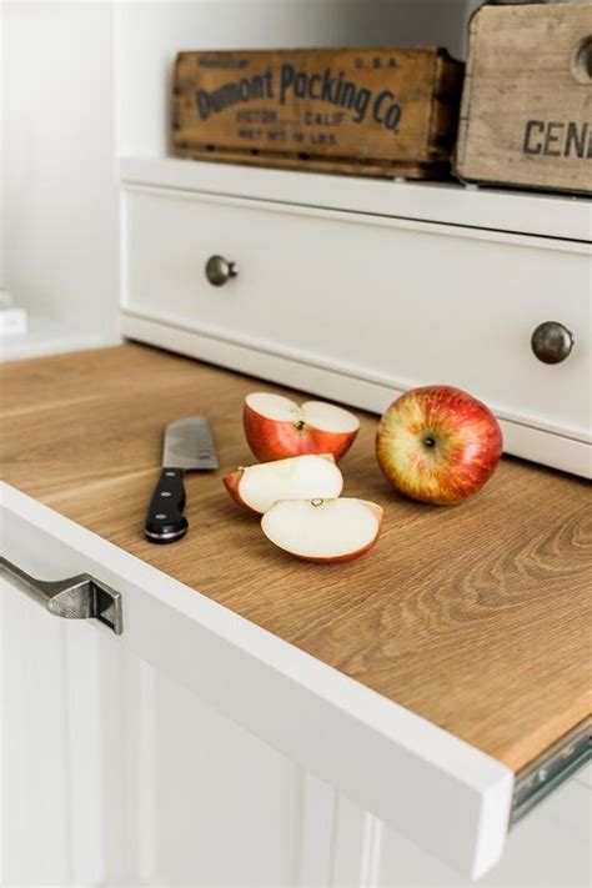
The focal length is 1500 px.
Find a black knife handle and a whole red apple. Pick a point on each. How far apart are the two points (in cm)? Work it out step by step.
Black knife handle: at (166, 508), depth ≈ 96.7 cm
Whole red apple: at (439, 445), depth ≈ 100.4 cm
Offset across the image ≈ 18.4 cm
Depth offset = 100.4 - 96.7 = 3.7 cm
Distance = √(offset across the image² + depth offset²) = √(18.4² + 3.7²) = 18.8 cm
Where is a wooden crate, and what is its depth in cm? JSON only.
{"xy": [320, 109], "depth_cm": 127.0}
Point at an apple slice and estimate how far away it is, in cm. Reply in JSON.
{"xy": [324, 528], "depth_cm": 92.1}
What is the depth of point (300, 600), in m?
0.88
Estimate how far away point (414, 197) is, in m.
1.16
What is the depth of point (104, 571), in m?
0.90
